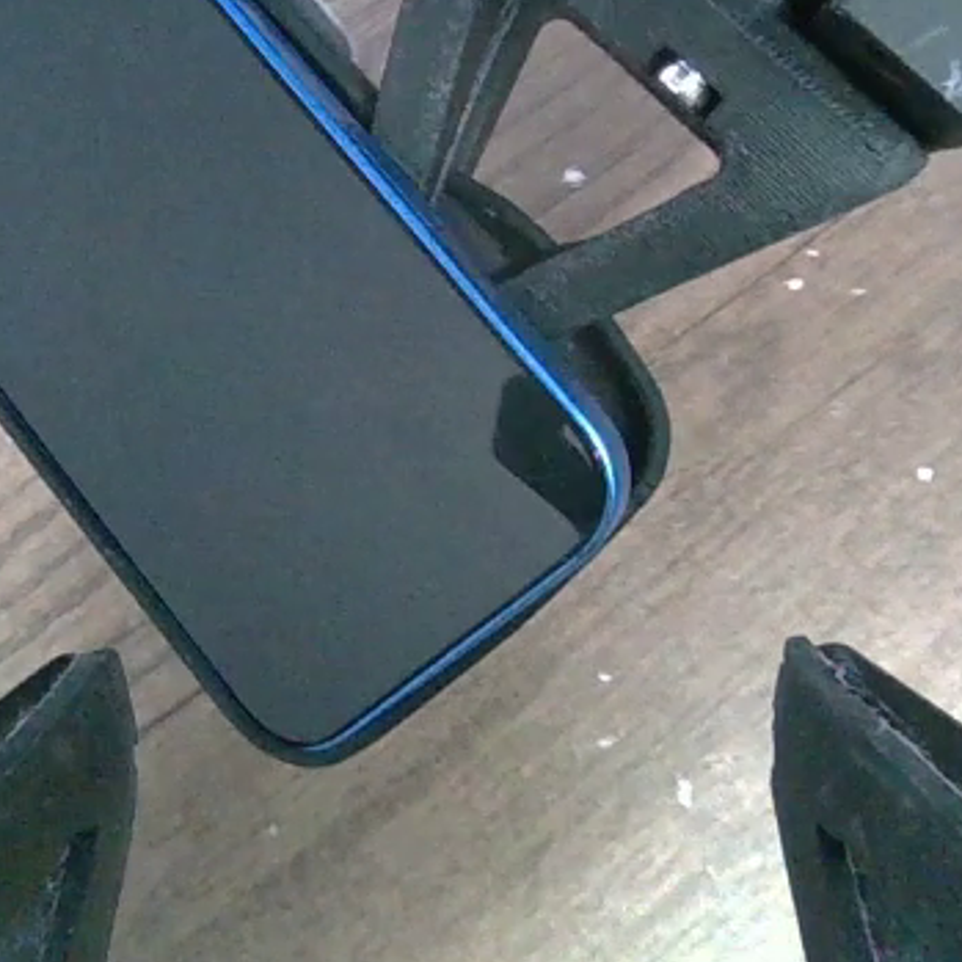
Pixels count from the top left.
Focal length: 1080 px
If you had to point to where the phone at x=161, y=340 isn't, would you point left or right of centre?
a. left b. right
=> b
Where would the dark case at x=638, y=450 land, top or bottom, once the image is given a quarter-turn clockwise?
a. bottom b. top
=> a
